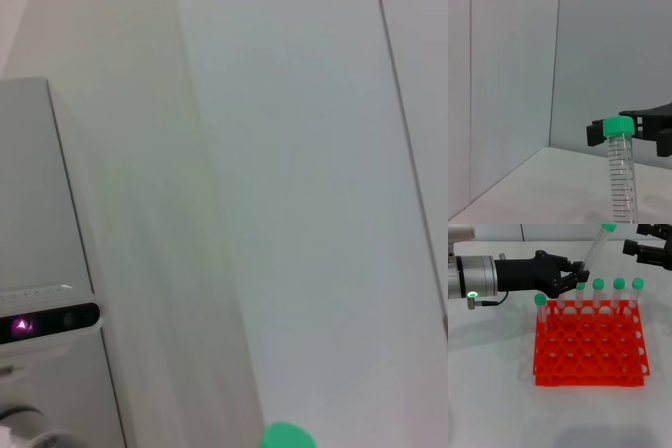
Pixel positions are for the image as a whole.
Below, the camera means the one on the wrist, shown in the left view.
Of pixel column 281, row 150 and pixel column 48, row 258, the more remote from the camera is pixel column 48, row 258.
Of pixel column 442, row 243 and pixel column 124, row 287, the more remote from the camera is pixel column 124, row 287.
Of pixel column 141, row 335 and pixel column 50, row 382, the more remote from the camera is pixel column 50, row 382.
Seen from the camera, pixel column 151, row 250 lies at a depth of 1.5 metres.
